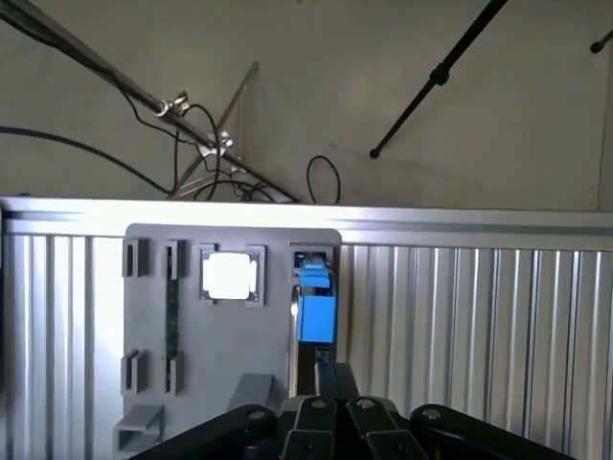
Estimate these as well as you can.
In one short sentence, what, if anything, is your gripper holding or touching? My gripper's fingertips are at the lower end of the slot with the blue parts, but I can't tell whether they're holding anything.
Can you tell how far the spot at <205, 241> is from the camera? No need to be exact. Estimated at 362 millimeters.
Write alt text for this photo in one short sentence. A black robot gripper reaches over a grey board with slots and a shiny square part, set on a ridged metal table.
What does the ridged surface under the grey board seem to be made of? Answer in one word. Metal
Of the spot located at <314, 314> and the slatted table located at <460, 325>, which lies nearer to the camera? The closer one is the spot located at <314, 314>.
